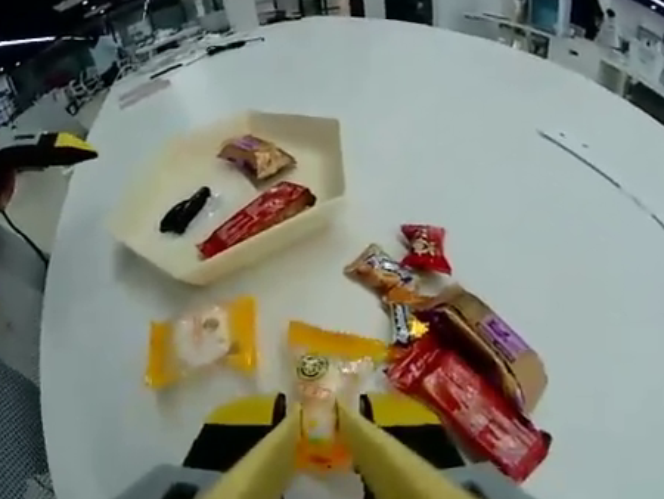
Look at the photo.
Operator: how much further is the cream hexagonal tray at pixel column 320, row 138 than the red bar at pixel column 256, row 219 from the cam
Answer in metres.
Robot: 0.069 meters more distance.
Operator: Along the viewing direction, how far away is the brown packet at pixel column 256, row 158 (metres)?
Robot: I'd estimate 0.257 meters.
Operator: What's the depth of the spot at column 534, row 402 in this frame (metres)?
Robot: The camera is 0.115 meters from the spot at column 534, row 402.
Operator: If I'm looking through this camera, how far away is the yellow packet at pixel column 201, row 340 (metres)?
Robot: Roughly 0.150 meters from the viewpoint.
Operator: Guess how far the spot at column 524, row 158 is from the lens. Answer in metres.
Robot: Close to 0.270 meters.
